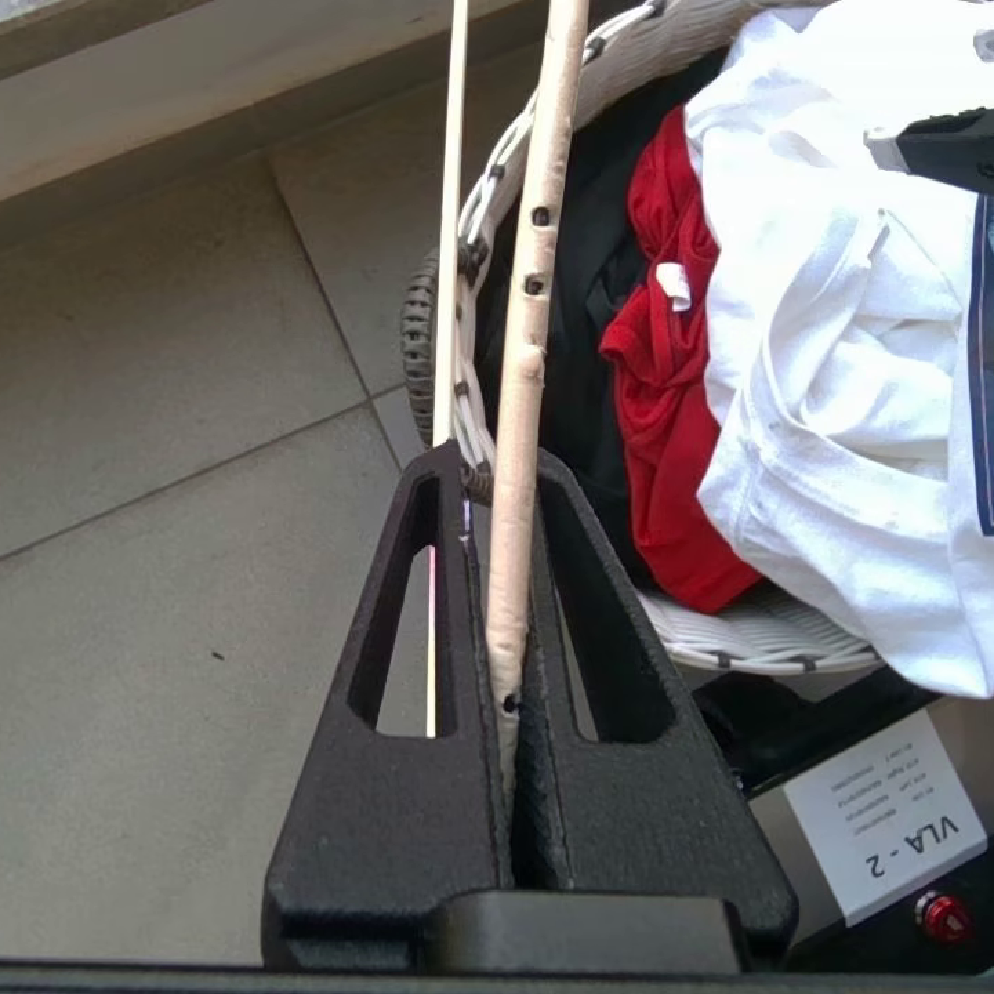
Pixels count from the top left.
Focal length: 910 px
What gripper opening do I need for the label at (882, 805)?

about 9.7 centimetres

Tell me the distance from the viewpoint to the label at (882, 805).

about 53.2 centimetres

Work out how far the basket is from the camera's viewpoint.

about 47.9 centimetres

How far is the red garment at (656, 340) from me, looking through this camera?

about 44.5 centimetres

